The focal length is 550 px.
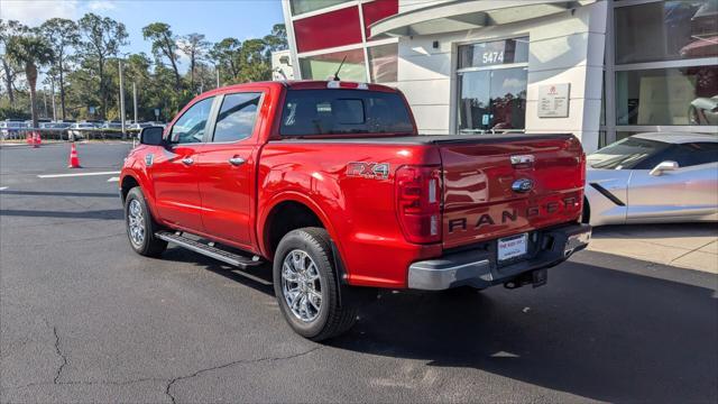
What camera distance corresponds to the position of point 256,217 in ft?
14.5

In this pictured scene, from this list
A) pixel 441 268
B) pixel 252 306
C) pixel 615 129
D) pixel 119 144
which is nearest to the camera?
pixel 441 268

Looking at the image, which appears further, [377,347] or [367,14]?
[367,14]

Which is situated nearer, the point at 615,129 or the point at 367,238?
the point at 367,238

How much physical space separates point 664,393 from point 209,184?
3.83 metres

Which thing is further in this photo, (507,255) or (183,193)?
(183,193)

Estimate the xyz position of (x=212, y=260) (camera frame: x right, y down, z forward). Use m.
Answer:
(-1.67, 0.67, 6.25)

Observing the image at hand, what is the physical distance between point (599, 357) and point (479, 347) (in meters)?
0.81

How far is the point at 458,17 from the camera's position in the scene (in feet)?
40.0

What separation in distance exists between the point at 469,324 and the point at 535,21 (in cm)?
958

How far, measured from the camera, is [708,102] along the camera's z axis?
11961 mm

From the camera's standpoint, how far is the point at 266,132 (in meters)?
4.44

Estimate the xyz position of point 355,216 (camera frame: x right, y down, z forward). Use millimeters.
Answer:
(-25, 90, 3512)

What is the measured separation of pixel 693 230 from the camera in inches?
312

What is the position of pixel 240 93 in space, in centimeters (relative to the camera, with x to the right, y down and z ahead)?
(-107, -98, 497)

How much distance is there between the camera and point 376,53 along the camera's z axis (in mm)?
16625

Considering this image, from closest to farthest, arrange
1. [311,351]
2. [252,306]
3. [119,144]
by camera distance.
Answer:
[311,351] < [252,306] < [119,144]

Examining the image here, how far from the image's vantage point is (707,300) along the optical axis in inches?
197

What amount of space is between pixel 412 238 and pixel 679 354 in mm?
2203

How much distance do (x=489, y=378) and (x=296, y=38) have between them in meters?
17.1

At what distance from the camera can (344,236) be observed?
3604 millimetres

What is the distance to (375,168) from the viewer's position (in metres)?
3.39

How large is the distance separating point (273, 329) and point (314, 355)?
583mm
